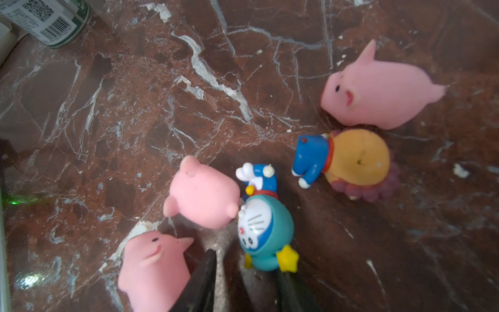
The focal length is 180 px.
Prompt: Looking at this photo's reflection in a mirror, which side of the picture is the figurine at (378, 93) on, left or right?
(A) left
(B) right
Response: A

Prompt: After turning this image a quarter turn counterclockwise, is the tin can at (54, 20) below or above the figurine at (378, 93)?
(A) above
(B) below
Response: B

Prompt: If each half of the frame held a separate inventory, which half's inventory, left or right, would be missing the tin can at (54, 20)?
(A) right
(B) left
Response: A

